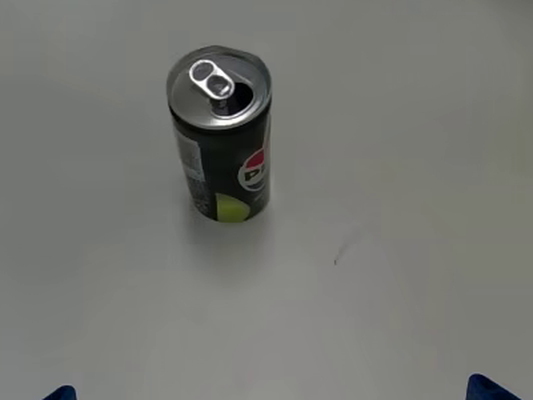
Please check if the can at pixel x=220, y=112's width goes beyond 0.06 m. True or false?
False
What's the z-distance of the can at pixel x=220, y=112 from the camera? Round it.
10 in
